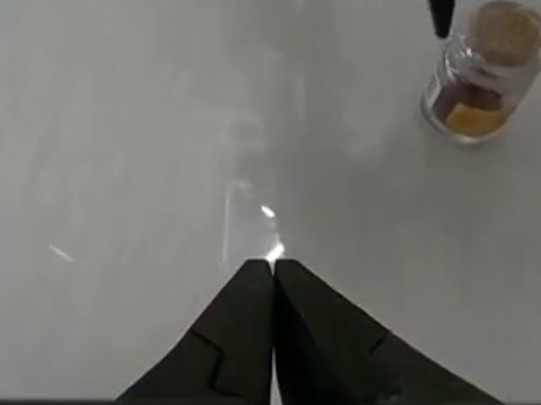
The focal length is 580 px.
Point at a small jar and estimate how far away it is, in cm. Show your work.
Location: (492, 61)
Endpoints: (444, 133), (524, 8)
Span in pixels = √((524 − 444)² + (133 − 8)²) = 148 px
Physical span ≈ 6.5 cm
Distance = focal length × physical span / span in pixels = 580 × 6.5 / 148 = 25.5 cm
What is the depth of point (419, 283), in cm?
24.9
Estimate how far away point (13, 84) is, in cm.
30.1
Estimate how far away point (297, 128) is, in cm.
28.6
